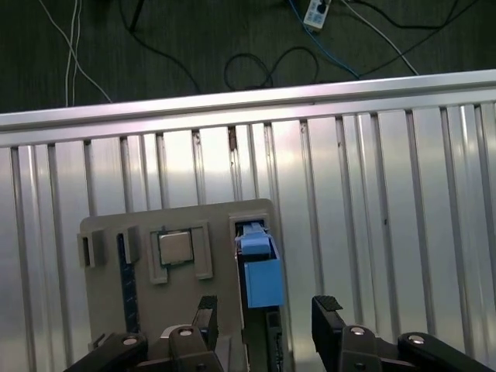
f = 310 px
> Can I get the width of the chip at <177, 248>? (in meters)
Approximately 0.033 m.
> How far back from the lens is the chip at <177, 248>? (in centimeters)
The camera is 31.8 cm from the chip at <177, 248>.
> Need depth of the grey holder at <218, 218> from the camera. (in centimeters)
Estimated at 32.8 cm.
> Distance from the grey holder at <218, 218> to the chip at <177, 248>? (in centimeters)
5.2 cm or so.
